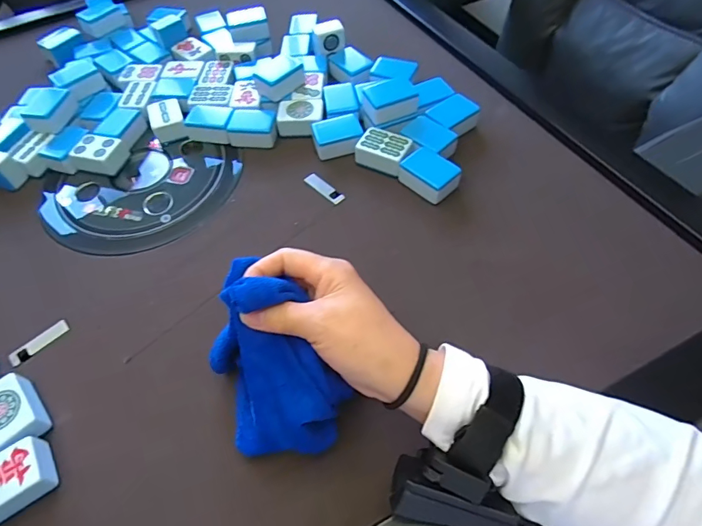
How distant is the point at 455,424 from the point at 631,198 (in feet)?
1.065

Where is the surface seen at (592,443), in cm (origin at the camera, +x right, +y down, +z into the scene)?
(13.5, 10.1, 25.3)

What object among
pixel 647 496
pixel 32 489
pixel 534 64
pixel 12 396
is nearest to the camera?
pixel 647 496

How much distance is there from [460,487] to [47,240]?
450 millimetres

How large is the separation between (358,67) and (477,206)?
0.244m

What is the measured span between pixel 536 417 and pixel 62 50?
2.350 ft

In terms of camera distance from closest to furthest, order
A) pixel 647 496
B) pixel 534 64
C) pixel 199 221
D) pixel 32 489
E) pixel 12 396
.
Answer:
1. pixel 647 496
2. pixel 32 489
3. pixel 12 396
4. pixel 199 221
5. pixel 534 64

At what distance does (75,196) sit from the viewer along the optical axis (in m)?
0.467

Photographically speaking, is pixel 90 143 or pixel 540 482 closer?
pixel 540 482

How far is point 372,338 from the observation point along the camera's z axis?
263 mm

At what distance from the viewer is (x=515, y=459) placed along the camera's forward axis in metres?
0.254

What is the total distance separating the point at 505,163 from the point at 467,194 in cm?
6.5

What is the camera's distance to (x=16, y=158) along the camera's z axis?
46.9cm

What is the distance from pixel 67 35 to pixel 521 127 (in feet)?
2.026

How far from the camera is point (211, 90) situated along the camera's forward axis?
1.717 feet

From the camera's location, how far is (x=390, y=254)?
0.425 metres

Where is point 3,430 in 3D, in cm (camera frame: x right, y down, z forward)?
(-26.2, 12.6, 31.2)

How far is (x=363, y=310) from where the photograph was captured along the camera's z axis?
0.271m

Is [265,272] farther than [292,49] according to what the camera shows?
No

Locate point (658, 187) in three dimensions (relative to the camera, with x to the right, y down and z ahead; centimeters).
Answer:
(29.9, -7.4, 44.4)

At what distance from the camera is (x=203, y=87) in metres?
0.528

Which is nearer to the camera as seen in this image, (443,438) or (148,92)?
(443,438)

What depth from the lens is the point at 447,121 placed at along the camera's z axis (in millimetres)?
479
